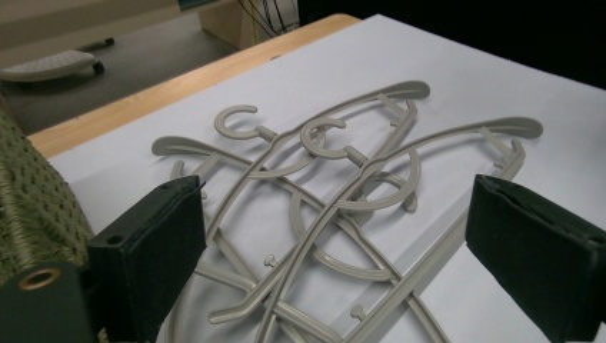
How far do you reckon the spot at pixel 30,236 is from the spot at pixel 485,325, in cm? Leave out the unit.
30.0
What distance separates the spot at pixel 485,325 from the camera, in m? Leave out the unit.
0.232
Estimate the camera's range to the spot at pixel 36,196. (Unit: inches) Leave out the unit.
8.0
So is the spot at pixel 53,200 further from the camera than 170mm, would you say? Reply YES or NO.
YES
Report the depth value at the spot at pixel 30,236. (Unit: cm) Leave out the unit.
16.0
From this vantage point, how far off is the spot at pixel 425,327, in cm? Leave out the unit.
23.0
